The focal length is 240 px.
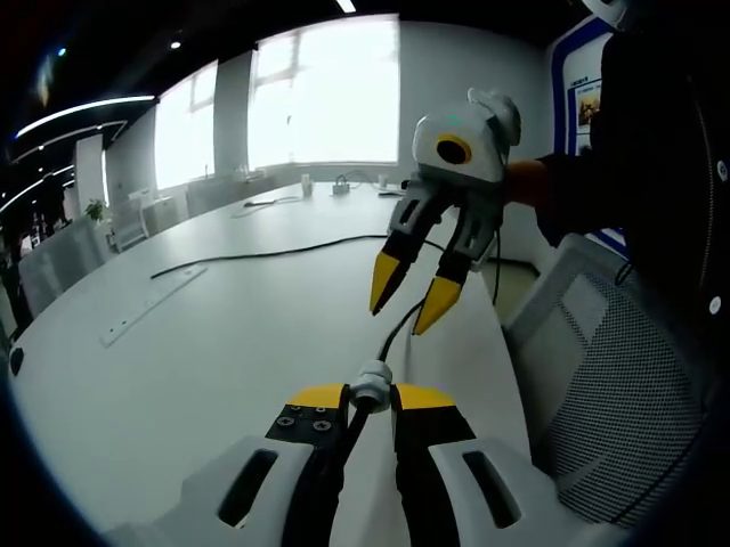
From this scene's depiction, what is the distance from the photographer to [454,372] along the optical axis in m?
0.239

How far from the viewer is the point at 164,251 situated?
22.00 inches

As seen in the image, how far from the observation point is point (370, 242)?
596mm

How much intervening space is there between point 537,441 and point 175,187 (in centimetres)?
437.4

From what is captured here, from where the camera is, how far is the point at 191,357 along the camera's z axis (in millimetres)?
232

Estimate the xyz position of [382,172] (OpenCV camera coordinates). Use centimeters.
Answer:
(13.3, -101.5, 221.4)

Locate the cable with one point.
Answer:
(391, 336)

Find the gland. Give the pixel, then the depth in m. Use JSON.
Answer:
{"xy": [371, 382], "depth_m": 0.117}

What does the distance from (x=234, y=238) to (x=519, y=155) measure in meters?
2.419

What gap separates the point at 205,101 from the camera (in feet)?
6.988

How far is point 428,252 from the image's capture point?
541 mm

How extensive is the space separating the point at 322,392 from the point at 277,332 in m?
0.221

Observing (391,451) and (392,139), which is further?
(392,139)

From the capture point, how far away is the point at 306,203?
1.055m

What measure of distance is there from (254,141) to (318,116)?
2.861 ft

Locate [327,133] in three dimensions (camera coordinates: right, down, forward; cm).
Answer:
(-42.7, -147.8, 217.2)

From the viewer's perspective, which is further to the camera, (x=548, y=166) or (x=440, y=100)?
(x=440, y=100)

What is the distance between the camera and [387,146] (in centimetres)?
212.8

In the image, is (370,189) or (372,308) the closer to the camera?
(372,308)
